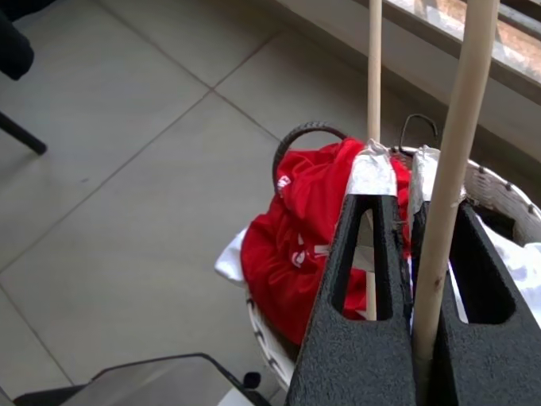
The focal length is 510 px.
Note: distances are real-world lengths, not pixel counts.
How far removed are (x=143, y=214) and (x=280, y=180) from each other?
57.0 cm

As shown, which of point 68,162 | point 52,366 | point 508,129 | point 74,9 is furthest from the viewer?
point 74,9

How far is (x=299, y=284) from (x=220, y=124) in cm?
69.1

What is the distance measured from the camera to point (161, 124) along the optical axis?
1.204 meters

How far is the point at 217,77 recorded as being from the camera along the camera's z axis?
4.011ft

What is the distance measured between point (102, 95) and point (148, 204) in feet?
1.116

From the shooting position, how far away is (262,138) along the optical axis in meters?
1.113

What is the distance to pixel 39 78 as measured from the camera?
137.5cm

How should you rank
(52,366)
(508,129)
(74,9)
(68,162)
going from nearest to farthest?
(508,129) < (52,366) < (68,162) < (74,9)

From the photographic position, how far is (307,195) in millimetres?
536

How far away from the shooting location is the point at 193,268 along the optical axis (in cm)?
102.2

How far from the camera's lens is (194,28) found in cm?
131.1

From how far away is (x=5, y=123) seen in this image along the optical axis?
1160 mm

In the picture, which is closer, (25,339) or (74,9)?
(25,339)

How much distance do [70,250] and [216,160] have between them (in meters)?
0.337

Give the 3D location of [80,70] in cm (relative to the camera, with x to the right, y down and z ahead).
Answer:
(-45.6, -32.8, 134.8)

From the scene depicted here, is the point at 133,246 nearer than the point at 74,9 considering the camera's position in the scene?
Yes

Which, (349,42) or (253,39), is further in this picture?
(253,39)

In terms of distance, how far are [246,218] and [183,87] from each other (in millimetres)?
389

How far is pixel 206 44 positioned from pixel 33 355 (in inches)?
29.60

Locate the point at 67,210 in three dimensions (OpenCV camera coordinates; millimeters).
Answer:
(-412, 14, 1162)

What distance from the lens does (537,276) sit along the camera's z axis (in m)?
0.503

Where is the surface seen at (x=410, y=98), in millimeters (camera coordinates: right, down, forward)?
(289, -216, 1032)
